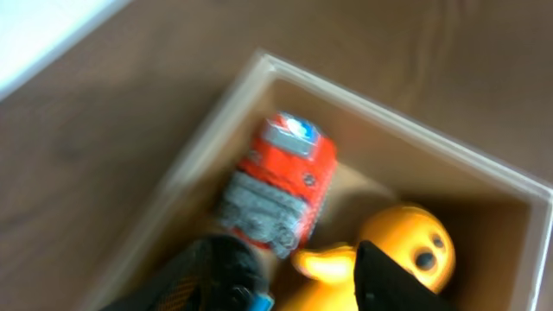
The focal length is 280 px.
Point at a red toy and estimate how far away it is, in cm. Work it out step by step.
Location: (275, 193)
Endpoints: (253, 243), (310, 122)
Span in pixels = √((310 − 253)² + (243 − 122)²) = 134 px
True span ≈ 9.3 cm
Distance from the camera = focal length × true span / span in pixels = 280 × 9.3 / 134 = 19.4 cm
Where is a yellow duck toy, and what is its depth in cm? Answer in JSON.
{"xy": [403, 230], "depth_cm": 19.2}
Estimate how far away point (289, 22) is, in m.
0.334
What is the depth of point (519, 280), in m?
0.145
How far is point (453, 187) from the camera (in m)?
0.193
